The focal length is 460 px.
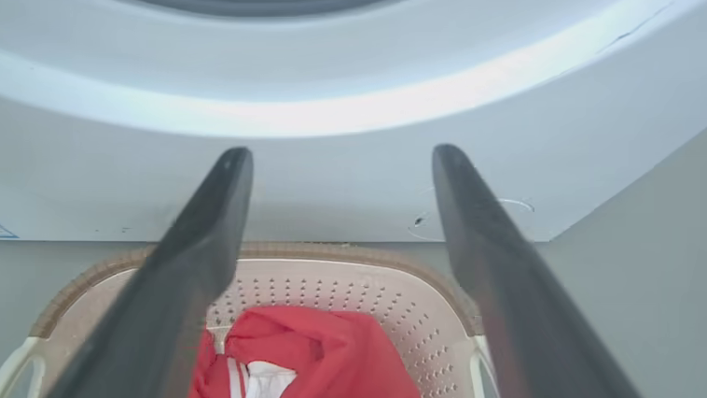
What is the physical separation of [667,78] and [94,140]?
355mm

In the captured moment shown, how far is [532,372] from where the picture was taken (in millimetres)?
65

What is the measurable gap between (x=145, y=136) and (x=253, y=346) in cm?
20.7

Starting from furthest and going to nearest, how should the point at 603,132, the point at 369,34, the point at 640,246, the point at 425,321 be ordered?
1. the point at 640,246
2. the point at 425,321
3. the point at 603,132
4. the point at 369,34

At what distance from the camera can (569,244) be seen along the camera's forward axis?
1.778 feet

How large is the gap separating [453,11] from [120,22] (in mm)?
178

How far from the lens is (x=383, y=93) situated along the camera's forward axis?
0.936 feet

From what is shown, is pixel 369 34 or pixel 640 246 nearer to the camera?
pixel 369 34

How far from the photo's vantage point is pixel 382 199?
1.275 feet

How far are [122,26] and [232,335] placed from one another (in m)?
0.28

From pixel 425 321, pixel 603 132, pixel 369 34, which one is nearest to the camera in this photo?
pixel 369 34

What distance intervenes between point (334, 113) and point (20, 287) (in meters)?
0.36

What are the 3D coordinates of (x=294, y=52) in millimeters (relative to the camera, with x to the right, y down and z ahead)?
(-35, -84, 258)

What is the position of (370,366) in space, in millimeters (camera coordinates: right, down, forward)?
(13, 130, 383)

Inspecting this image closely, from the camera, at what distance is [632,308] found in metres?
0.51

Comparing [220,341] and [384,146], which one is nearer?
[384,146]

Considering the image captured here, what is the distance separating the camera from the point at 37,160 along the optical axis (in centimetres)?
31.8

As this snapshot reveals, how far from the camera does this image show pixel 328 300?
0.41m

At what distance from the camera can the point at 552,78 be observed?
253 mm

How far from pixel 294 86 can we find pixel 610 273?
0.44m

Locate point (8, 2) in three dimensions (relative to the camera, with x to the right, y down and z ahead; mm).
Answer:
(-176, -99, 219)

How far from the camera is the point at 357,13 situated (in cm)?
23.3

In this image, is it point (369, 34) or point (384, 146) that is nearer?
point (369, 34)
